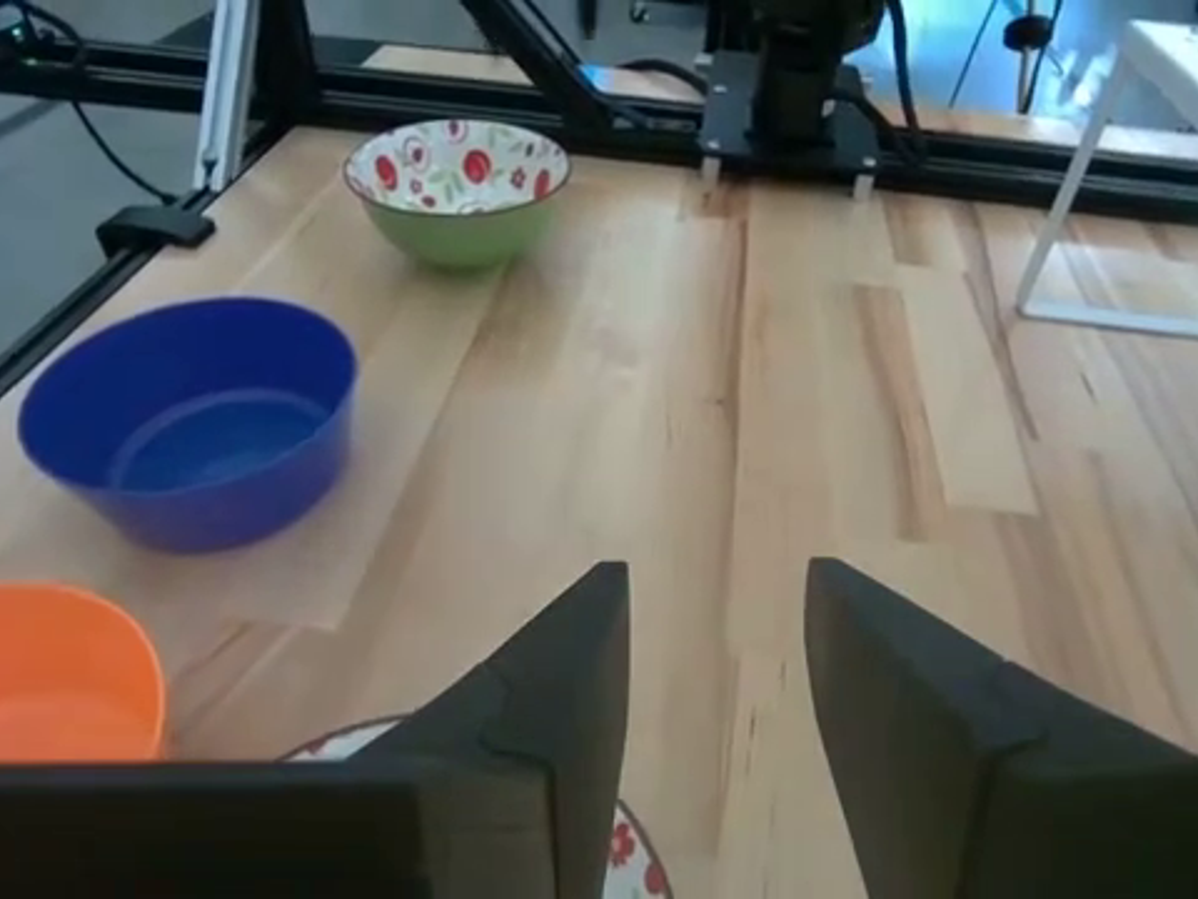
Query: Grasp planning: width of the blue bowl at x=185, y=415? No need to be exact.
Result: The blue bowl at x=185, y=415: about 4 inches.
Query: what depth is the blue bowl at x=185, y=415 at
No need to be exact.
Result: Approximately 14 inches.
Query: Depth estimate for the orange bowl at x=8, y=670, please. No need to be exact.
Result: I'd estimate 10 inches.
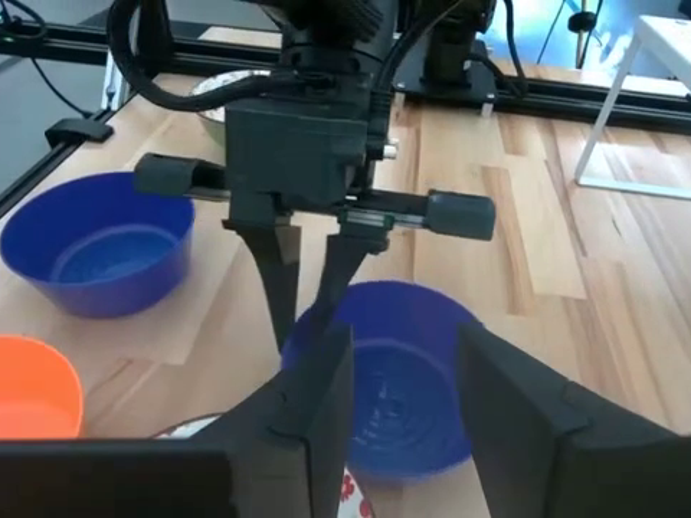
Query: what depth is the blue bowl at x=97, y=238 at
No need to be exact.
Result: Approximately 14 inches.
